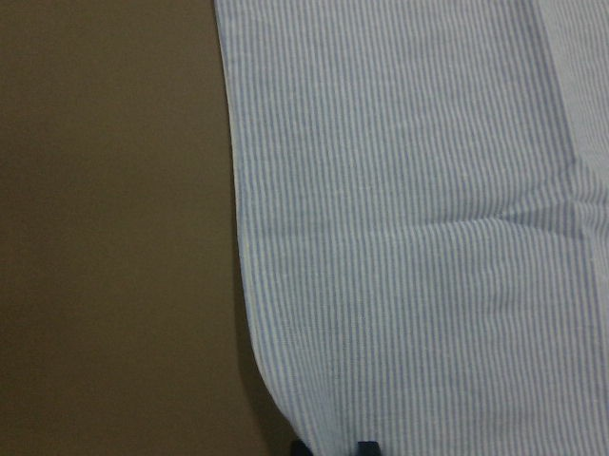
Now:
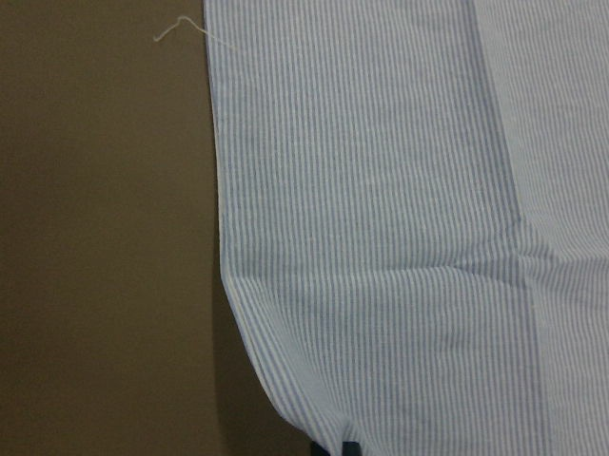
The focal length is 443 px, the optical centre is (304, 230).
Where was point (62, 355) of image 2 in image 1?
[67, 330]
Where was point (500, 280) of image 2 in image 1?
[553, 231]
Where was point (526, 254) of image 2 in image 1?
[583, 200]
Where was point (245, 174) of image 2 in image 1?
[260, 121]
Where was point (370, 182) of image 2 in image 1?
[402, 126]
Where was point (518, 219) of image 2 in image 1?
[572, 161]
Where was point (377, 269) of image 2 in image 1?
[413, 223]
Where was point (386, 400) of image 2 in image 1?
[430, 368]
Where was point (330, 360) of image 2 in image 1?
[365, 326]
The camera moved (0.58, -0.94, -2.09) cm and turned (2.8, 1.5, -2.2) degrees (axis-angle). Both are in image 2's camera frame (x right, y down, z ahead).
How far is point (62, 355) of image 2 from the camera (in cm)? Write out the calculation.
Match in image 1: (67, 330)
Lens distortion: small
Without the rotation = (67, 330) rotated by (-2.8, -1.5, 2.2) degrees = (45, 345)
Disparity in x = 45 − 62 = -17 px
Pixels from centre = 45 − 304 = -259 px
Depth = (focal length × move right − pixels from centre × move ahead) / disparity = (443 × 0.58 − (-259) × (-2.09)) / (-17) = (256.94 − 541.31) / (-17) = -284.37 / (-17) = 16.7 cm
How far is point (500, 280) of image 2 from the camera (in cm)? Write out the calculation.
Match in image 1: (553, 231)
Lens distortion: small
Without the rotation = (553, 231) rotated by (-2.8, -1.5, 2.2) degrees = (538, 262)
Disparity in x = 538 − 500 = 38 px
Pixels from centre = 538 − 304 = 234 px
Depth = (focal length × move right − pixels from centre × move ahead) / disparity = (443 × 0.58 − 234 × (-2.09)) / 38 = (256.94 − (-489.06)) / 38 = 746 / 38 = 19.6 cm
